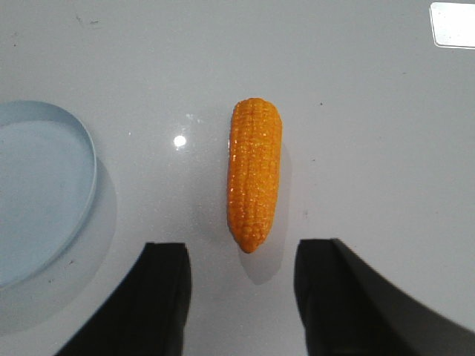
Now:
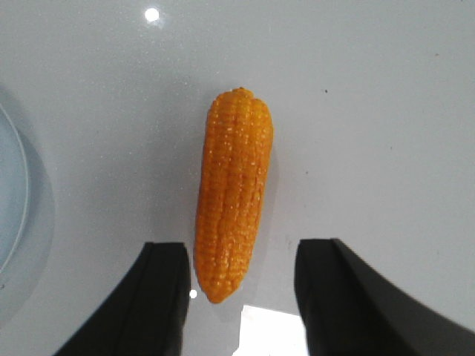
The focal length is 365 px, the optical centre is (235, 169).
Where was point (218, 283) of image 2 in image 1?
[248, 229]
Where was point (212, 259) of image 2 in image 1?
[242, 210]
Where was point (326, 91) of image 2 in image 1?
[321, 104]
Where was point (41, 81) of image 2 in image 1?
[110, 114]
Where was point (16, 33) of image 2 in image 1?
[93, 86]
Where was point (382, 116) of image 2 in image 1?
[368, 116]
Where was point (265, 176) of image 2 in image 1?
[278, 153]
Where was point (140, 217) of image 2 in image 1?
[183, 201]
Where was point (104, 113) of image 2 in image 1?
[154, 131]
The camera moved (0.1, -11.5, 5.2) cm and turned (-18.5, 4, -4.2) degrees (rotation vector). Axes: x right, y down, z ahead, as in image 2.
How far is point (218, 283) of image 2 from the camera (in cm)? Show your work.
Same point in image 1: (248, 229)
Lens distortion: small
With the camera's turn undone = (248, 229) rotated by (18.5, -4, 4.2) degrees = (222, 110)
Shift in y = 110 − 283 = -173 px
Pixels from centre = 110 − 169 = -59 px
Depth = (focal length × move down − pixels from centre × move ahead) / shift = (365 × (-11.5) − (-59) × 5.2) / (-173) = (-4197.5 − (-306.8)) / (-173) = -3890.7 / (-173) = 22.5 cm
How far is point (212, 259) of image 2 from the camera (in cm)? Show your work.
Same point in image 1: (242, 210)
Lens distortion: small
With the camera's turn undone = (242, 210) rotated by (18.5, -4, 4.2) degrees = (218, 90)
Shift in y = 90 − 259 = -169 px
Pixels from centre = 90 − 169 = -79 px
Depth = (focal length × move down − pixels from centre × move ahead) / shift = (365 × (-11.5) − (-79) × 5.2) / (-169) = (-4197.5 − (-410.8)) / (-169) = -3786.7 / (-169) = 22.4 cm
